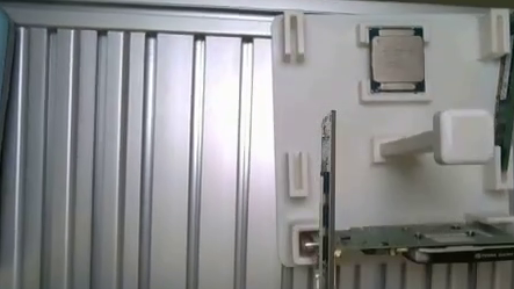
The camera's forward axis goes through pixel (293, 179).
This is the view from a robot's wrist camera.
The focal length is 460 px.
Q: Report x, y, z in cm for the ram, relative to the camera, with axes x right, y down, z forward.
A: (17.2, -6.7, 35.8)
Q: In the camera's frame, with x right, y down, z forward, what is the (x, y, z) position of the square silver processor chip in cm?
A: (8.2, -9.6, 36.3)
